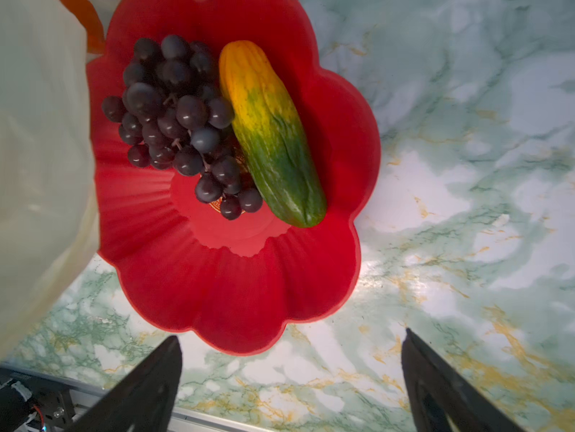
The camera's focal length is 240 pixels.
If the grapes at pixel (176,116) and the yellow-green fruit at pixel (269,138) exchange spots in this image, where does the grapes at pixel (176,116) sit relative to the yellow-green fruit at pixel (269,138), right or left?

Right

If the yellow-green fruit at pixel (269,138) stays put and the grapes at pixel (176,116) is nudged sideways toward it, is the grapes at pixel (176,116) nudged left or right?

Right

